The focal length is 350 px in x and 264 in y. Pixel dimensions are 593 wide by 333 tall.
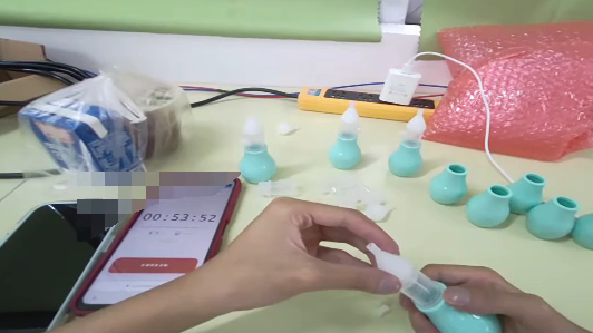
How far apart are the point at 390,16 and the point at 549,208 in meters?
0.456

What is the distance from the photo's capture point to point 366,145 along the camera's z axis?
47.3 cm

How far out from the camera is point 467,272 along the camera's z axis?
0.229m

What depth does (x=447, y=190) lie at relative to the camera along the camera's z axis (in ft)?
1.128

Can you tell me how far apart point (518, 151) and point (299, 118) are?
0.295 metres

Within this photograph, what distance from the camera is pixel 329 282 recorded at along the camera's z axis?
0.182 m

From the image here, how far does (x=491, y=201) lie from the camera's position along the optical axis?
30.5cm

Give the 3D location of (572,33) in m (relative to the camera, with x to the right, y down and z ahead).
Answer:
(0.367, -0.234, 0.401)

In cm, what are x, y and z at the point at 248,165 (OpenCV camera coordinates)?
(-4.6, -0.3, 37.3)

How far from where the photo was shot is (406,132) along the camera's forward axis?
0.359m

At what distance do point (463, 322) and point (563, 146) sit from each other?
33.5 centimetres

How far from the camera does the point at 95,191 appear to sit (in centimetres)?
36.7

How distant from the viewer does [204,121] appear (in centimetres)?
48.9

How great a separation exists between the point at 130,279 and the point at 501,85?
46.0cm

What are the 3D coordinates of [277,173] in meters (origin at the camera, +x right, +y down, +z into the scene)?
(-0.019, 0.008, 0.403)

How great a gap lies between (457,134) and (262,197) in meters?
0.266

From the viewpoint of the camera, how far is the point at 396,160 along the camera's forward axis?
0.384 metres

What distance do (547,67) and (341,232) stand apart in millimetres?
384
